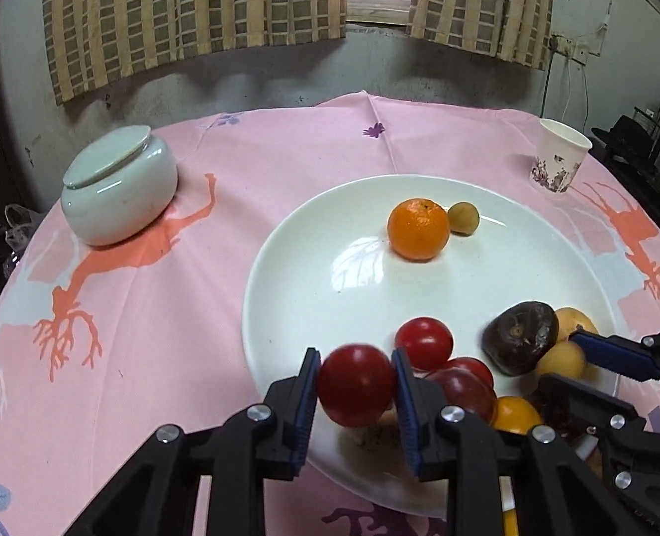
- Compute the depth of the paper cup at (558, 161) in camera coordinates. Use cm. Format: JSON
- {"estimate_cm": 26}
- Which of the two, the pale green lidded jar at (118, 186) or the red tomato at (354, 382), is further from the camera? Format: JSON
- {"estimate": "pale green lidded jar"}
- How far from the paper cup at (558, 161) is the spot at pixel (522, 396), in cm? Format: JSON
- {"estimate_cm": 27}
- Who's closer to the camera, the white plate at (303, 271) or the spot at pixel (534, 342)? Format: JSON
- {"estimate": "spot at pixel (534, 342)"}
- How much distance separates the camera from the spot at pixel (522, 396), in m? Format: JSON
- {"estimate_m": 0.15}
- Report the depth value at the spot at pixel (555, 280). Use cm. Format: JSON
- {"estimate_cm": 20}
